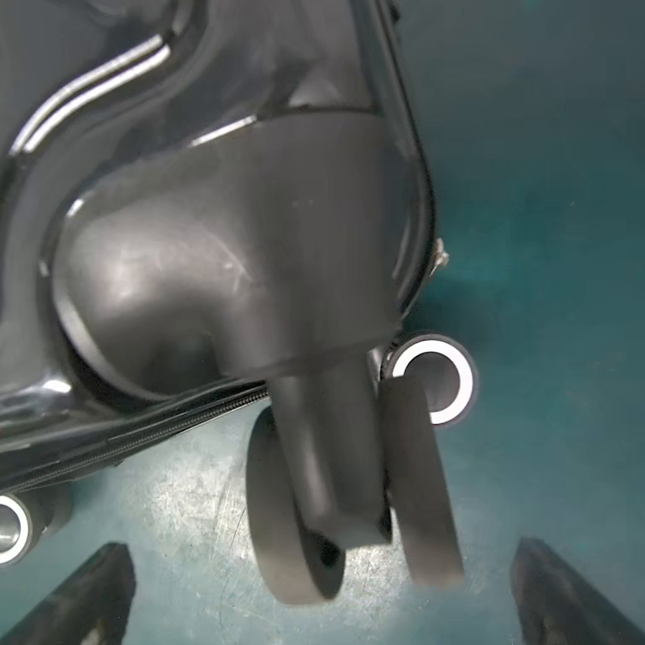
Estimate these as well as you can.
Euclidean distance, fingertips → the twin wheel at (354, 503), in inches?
0.7 inches

